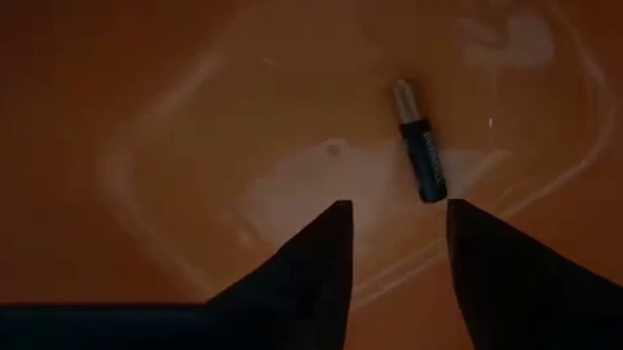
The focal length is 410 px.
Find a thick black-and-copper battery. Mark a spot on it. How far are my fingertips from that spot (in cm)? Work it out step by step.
Where the fingertips would meet: at (396, 218), depth ~ 11.0 cm
Thick black-and-copper battery: at (415, 129), depth ~ 14.1 cm
Ahead = object depth - fingertip depth = 14.1 - 11.0 = 3.1 cm
Right of the fingertips ~ 1.0 cm
Down from the fingertips ~ -2.5 cm
Distance = sqrt(ahead**2 + right**2 + down**2) = sqrt(3.1**2 + 1.0**2 + (-2.5)**2) = 4.1 cm
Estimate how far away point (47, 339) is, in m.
0.035
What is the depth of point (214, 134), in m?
0.154
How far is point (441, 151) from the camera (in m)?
0.146
